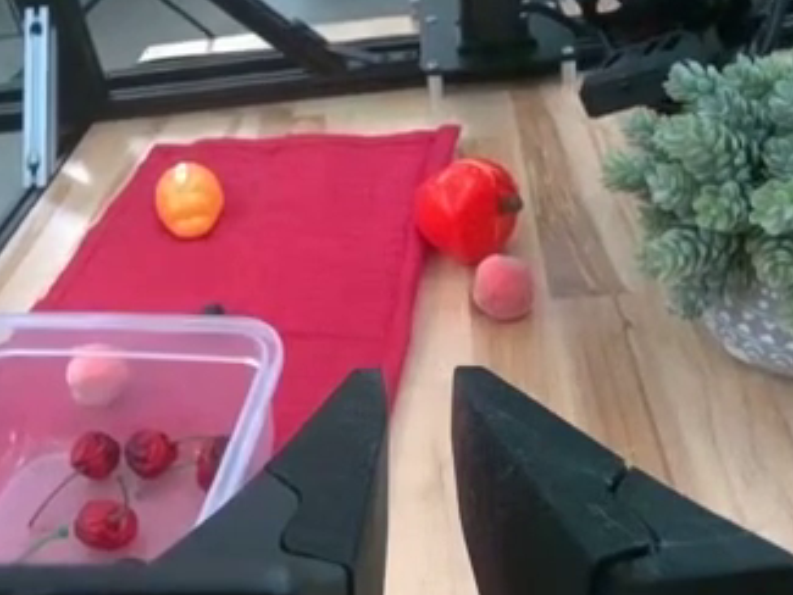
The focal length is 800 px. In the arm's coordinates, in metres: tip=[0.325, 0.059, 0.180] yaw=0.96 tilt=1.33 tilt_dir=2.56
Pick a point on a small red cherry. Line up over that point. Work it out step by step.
Small red cherry: pixel (150, 449)
Where the gripper would land: below the image
Gap right in the image ~ -0.120 m
Gap up in the image ~ 0.164 m
Image right, in the arm's axes = (cos(yaw), sin(yaw)) = (cos(0.96), sin(0.96)) = (0.574, 0.819)
Image up, in the arm's axes = (-sin(yaw), cos(yaw)) = (-0.819, 0.574)
Move = gap right * image right + gap up * image up = -0.120 * (0.574, 0.819) + 0.164 * (-0.819, 0.574) = (-0.203, -0.004) m
Goal = tip + move = (0.325, 0.059) + (-0.203, -0.004) = (0.122, 0.055) m
Length of the move = sqrt((-0.203)**2 + (-0.004)**2) = 0.203 m
Lined up before moving (within 0.02 m)? 0.203 >= 0.02, so no
